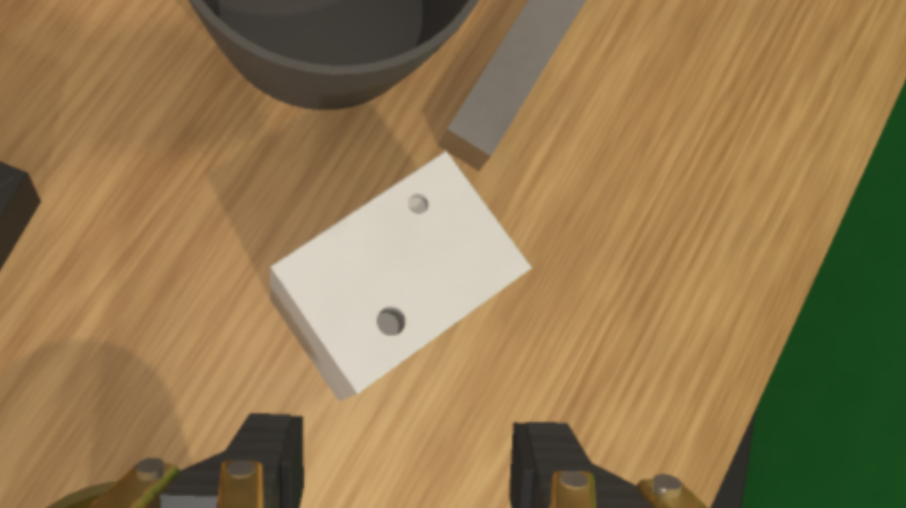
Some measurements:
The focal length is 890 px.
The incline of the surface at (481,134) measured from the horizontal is 1°.
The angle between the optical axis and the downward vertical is 16°.
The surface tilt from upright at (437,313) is 90°.
